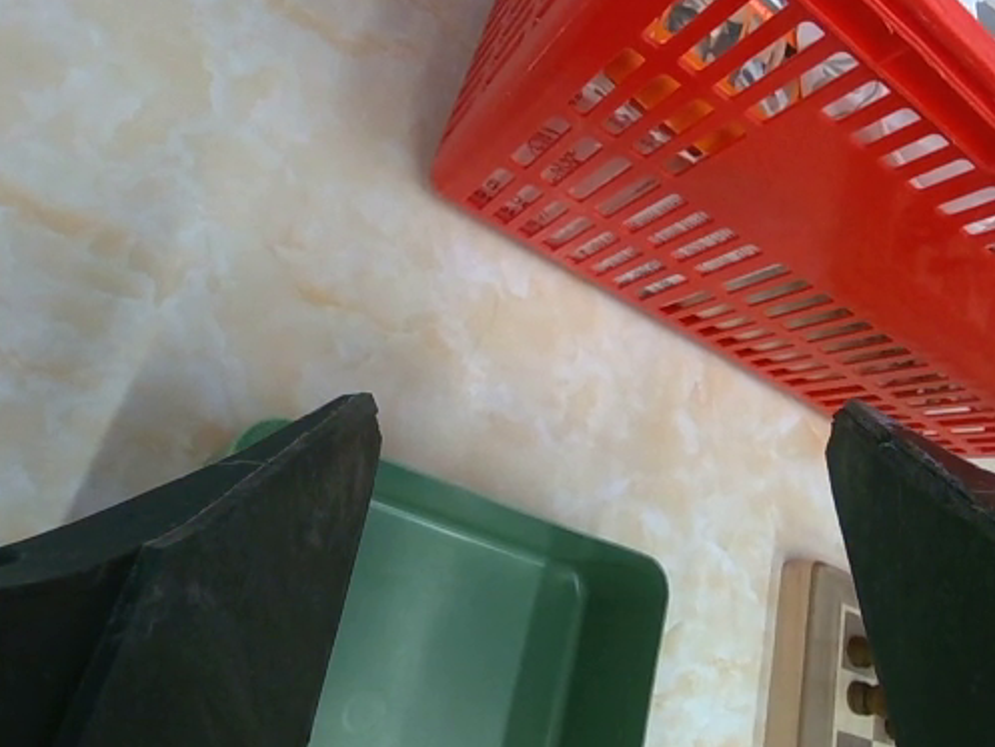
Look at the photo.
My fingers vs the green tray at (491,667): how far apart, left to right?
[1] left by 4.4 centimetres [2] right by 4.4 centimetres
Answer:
[1]
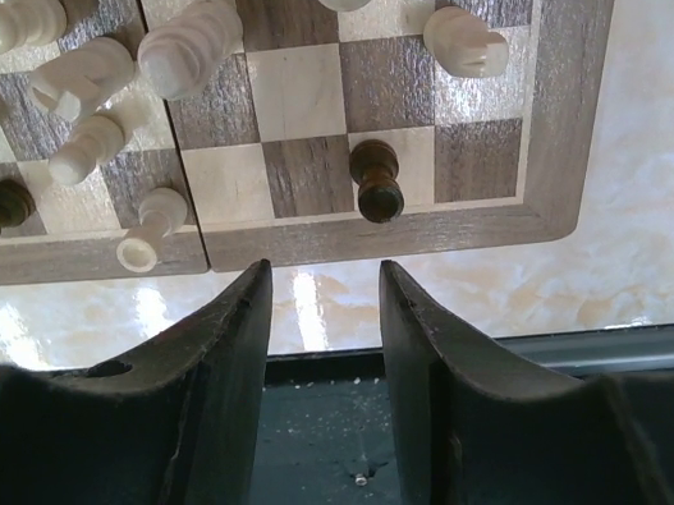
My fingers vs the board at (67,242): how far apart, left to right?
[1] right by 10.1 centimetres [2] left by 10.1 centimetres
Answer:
[2]
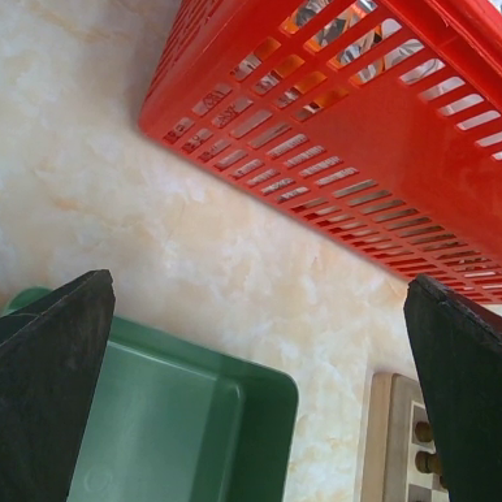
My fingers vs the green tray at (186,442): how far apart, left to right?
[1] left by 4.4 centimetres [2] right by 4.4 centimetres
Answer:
[1]
